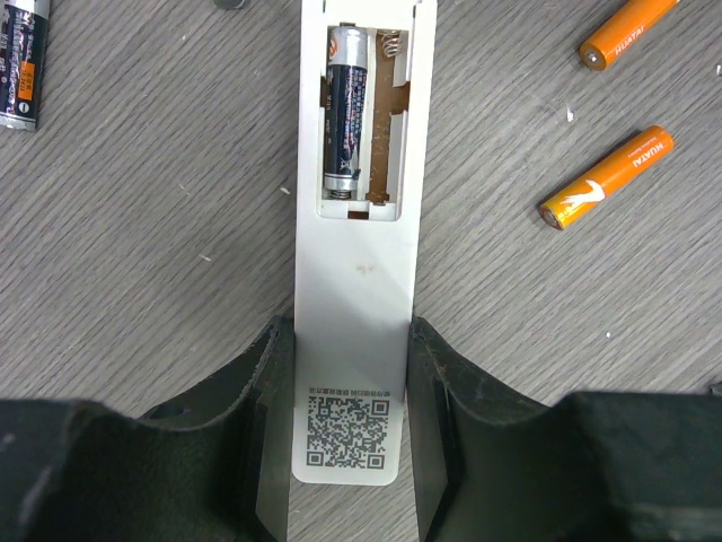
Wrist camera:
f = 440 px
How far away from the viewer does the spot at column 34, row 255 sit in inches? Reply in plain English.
Looks like 5.6 inches.

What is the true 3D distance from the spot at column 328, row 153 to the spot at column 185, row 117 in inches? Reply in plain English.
Somewhere around 2.0 inches.

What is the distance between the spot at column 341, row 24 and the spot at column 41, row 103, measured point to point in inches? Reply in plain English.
Somewhere around 3.8 inches.

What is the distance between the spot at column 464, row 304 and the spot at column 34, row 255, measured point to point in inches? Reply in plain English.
Best guess: 5.6 inches.

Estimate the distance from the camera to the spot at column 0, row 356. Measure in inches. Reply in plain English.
5.9 inches or so.

